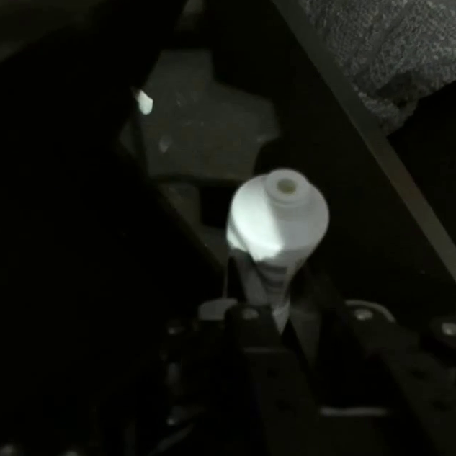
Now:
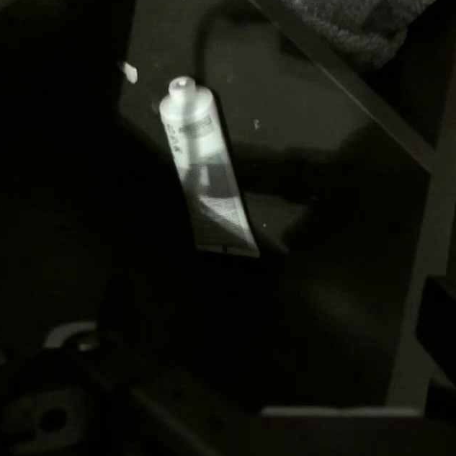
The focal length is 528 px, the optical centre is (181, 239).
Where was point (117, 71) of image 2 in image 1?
[130, 98]
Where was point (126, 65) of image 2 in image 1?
[141, 93]
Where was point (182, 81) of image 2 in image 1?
moved
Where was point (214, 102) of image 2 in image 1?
moved
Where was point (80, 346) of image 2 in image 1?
on the gripper
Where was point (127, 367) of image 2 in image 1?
on the gripper
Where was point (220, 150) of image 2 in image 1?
moved
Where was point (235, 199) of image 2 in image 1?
moved
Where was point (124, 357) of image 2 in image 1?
on the gripper
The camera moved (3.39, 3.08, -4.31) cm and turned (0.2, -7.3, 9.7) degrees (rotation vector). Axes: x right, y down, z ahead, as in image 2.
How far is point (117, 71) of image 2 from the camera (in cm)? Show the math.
Match in image 1: (130, 98)
Lens distortion: small
Without the rotation = (130, 98) rotated by (-0.2, 7.3, -9.7) degrees = (174, 106)
Parallax in x = 174 − 117 = 57 px
Pixels from centre = 174 − 181 = -7 px
Depth = (focal length × move right − pixels from centre × move ahead) / parallax = (528 × 3.39 − (-7) × (-4.31)) / 57 = (1789.92 − 30.17) / 57 = 1759.75 / 57 = 30.9 cm
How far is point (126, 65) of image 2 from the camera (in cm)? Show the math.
Match in image 1: (141, 93)
Lens distortion: small
Without the rotation = (141, 93) rotated by (-0.2, 7.3, -9.7) degrees = (184, 99)
Parallax in x = 184 − 126 = 58 px
Pixels from centre = 184 − 181 = 3 px
Depth = (focal length × move right − pixels from centre × move ahead) / parallax = (528 × 3.39 − 3 × (-4.31)) / 58 = (1789.92 − (-12.93)) / 58 = 1802.85 / 58 = 31.1 cm
